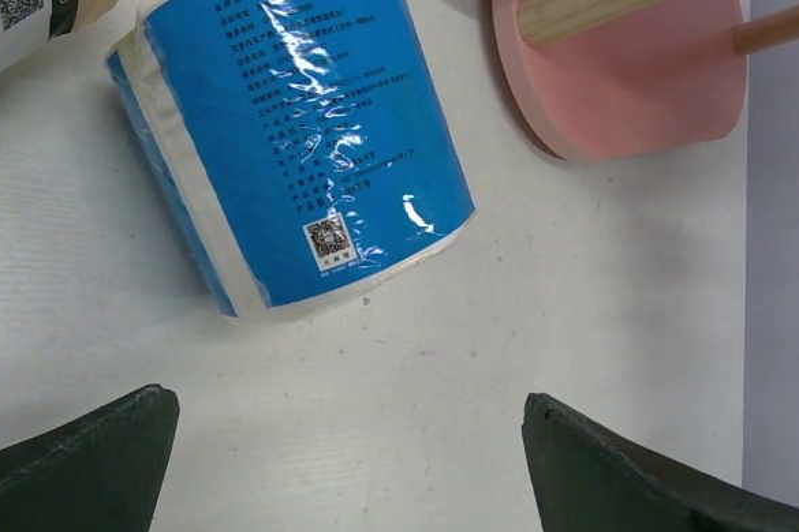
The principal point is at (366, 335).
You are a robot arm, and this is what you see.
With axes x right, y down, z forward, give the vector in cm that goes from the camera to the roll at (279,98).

(-2.6, -6.9, 17.3)

